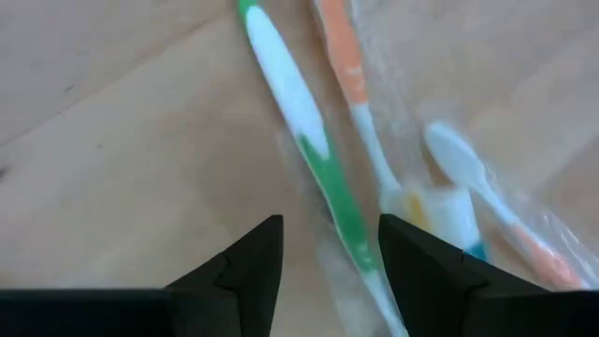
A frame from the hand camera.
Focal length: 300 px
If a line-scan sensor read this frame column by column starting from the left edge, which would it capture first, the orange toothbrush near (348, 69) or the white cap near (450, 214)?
the orange toothbrush
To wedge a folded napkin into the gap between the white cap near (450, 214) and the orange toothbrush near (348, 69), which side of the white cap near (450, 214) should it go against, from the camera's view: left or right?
left
